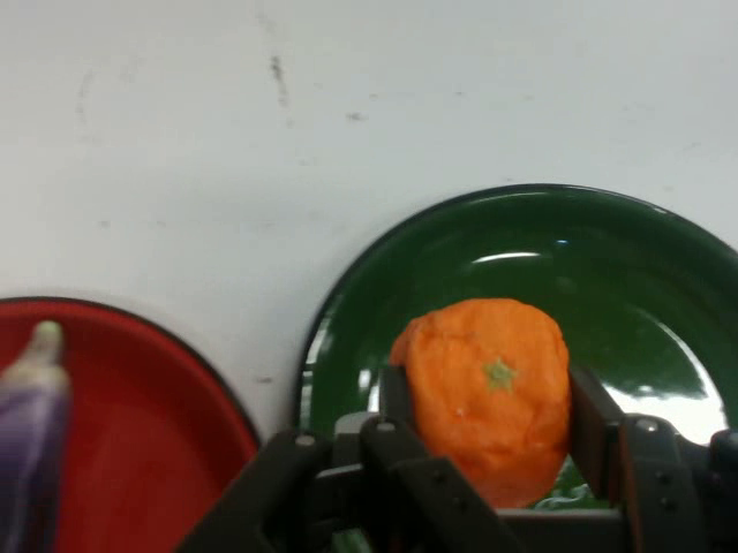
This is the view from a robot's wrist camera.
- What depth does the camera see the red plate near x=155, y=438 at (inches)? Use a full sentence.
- The red plate near x=155, y=438 has a depth from the camera of 12.3 in.
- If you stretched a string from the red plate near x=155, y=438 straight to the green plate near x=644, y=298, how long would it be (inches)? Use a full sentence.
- The 3D distance between the red plate near x=155, y=438 and the green plate near x=644, y=298 comes to 9.2 in.
